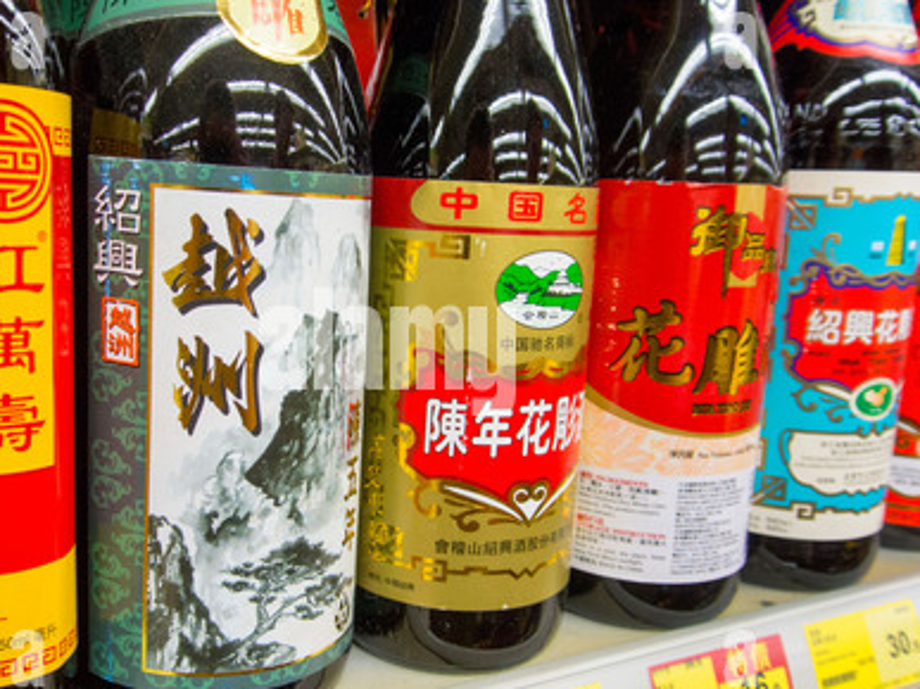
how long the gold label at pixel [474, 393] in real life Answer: 0.121 m
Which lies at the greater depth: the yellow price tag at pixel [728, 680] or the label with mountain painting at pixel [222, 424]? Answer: the yellow price tag
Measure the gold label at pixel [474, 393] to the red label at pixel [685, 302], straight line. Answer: 0.078 m
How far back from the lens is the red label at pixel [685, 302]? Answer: 0.403 m
